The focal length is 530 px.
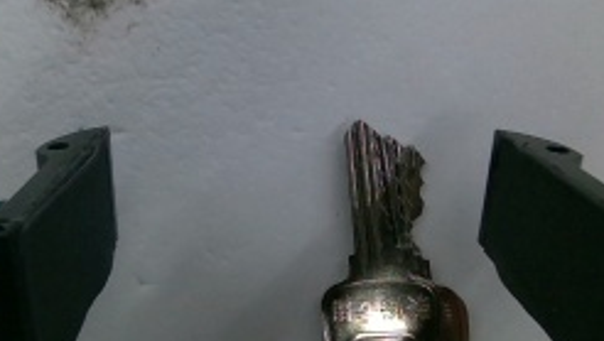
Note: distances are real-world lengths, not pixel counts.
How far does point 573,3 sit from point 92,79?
0.108m

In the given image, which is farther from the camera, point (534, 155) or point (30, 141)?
point (30, 141)

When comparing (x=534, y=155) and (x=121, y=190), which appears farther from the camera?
(x=121, y=190)

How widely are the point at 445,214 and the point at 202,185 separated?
5.4 centimetres

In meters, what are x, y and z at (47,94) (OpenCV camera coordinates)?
(-0.058, -0.017, 0.115)

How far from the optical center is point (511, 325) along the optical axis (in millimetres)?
125

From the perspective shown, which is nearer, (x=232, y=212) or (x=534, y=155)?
(x=534, y=155)

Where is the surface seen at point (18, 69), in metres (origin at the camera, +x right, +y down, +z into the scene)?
(-0.065, -0.023, 0.114)

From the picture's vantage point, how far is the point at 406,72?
0.120 m

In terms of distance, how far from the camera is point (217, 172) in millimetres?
118

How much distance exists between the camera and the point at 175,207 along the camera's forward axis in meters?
0.118

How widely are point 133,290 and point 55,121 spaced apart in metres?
0.042

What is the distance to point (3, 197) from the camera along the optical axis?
0.380 ft

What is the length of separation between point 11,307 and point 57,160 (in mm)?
27

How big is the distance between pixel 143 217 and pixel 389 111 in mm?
60

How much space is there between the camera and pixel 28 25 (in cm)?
11.4

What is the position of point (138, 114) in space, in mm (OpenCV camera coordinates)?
(-37, -13, 116)

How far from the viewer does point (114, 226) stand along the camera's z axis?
115 mm

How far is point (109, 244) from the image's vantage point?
0.102 meters

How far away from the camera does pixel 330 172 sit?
0.120 metres
